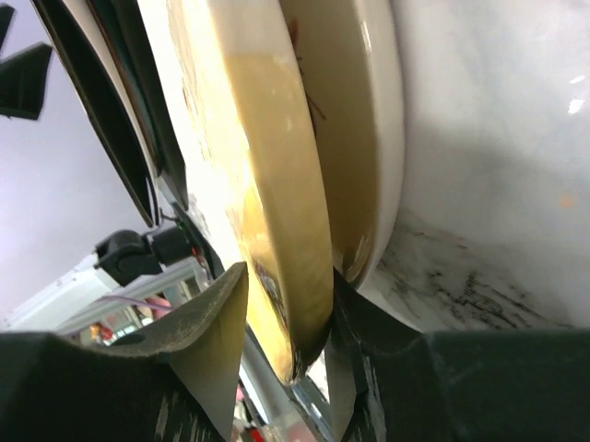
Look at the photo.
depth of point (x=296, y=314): 4.0 in
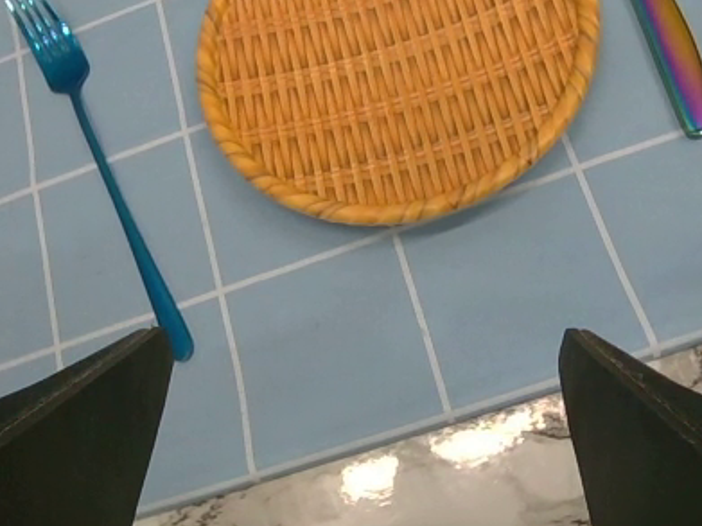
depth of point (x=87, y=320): 12.9 in
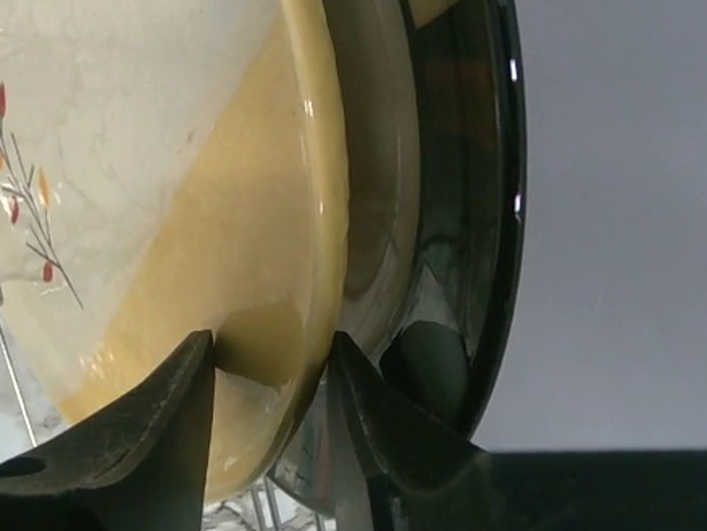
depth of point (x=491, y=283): 4.5 in
